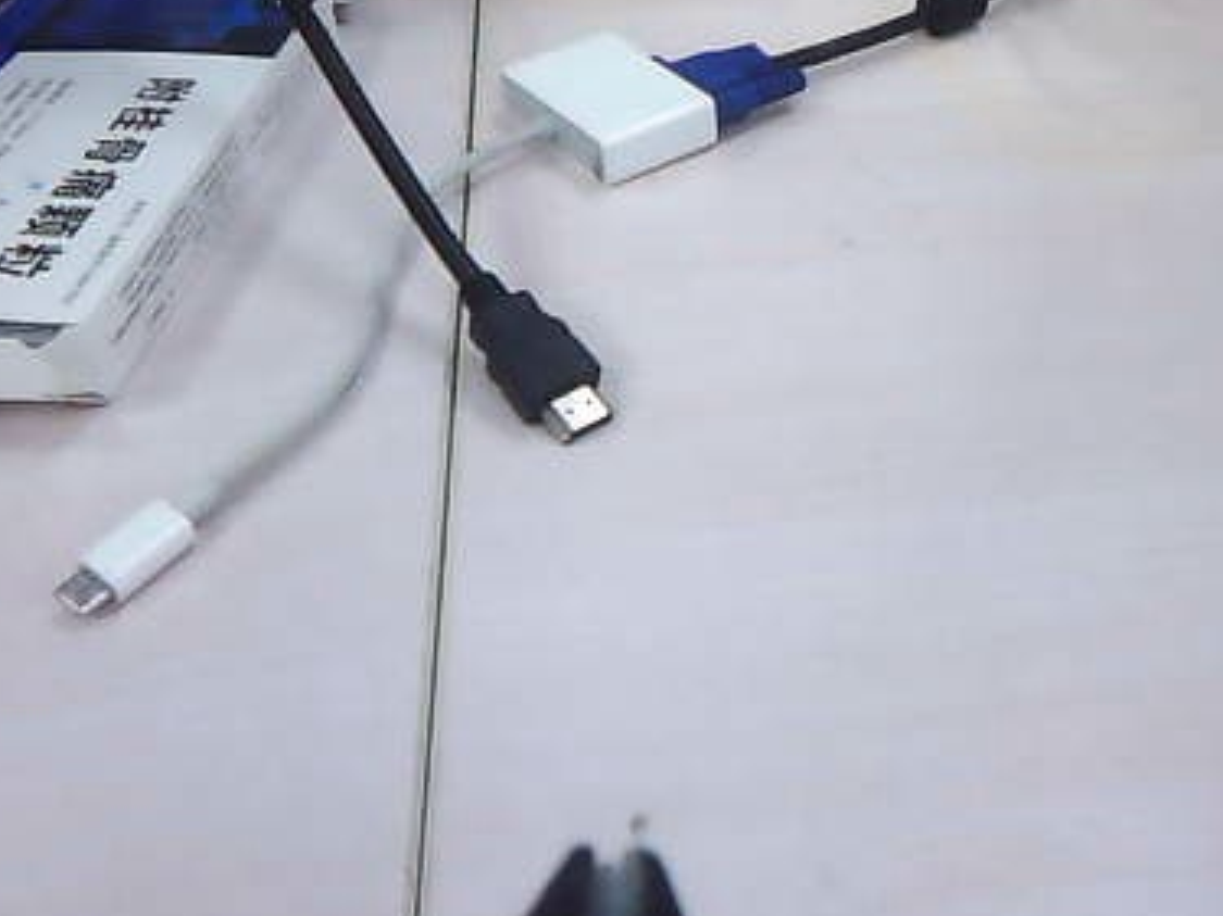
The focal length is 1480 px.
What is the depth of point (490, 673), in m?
0.276
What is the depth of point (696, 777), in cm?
25.6
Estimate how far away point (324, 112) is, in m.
0.453
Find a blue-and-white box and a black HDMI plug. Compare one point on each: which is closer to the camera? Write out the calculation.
Blue-and-white box: at (1, 190), depth ≈ 37.6 cm
Black HDMI plug: at (539, 369), depth ≈ 33.1 cm
Comparison: 33.1 < 37.6
Answer: black HDMI plug
